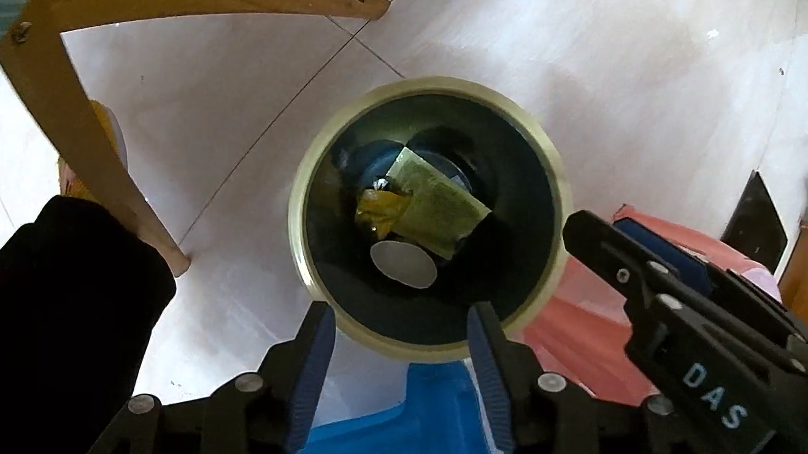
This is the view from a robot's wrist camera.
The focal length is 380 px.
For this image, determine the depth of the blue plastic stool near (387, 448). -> 423 millimetres.
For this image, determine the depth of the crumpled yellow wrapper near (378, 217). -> 505 millimetres.
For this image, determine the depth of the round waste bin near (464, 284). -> 478 millimetres.
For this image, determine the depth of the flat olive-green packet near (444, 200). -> 514 millimetres.
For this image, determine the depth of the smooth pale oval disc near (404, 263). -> 508 millimetres.
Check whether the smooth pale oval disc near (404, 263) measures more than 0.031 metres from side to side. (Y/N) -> Y
